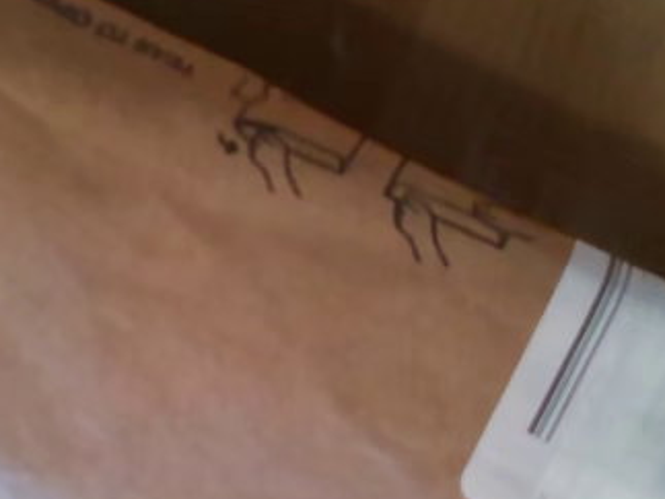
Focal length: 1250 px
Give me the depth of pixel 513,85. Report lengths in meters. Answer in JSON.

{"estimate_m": 0.237}

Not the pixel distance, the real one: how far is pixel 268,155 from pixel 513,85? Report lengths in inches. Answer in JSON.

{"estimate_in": 3.6}

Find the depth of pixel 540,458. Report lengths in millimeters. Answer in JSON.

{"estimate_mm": 154}

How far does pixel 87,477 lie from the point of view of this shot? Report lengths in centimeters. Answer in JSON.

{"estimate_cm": 17.5}

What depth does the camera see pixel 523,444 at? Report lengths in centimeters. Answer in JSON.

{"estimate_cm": 15.4}

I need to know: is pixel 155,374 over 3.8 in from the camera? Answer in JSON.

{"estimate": true}

